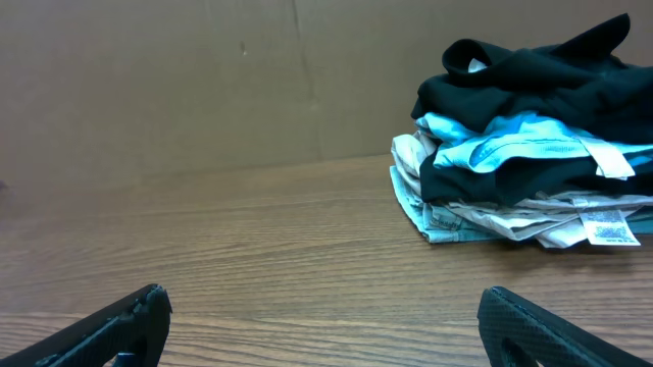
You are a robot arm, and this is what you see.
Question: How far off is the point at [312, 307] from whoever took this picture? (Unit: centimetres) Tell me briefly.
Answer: 32.8 centimeters, roughly.

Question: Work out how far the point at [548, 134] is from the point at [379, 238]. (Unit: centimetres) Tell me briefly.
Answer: Just about 20.8 centimeters.

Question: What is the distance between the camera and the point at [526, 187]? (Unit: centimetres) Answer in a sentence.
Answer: I'd estimate 30.4 centimeters.

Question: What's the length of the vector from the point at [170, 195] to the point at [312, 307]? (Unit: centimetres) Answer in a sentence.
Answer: They're about 41.9 centimeters apart.

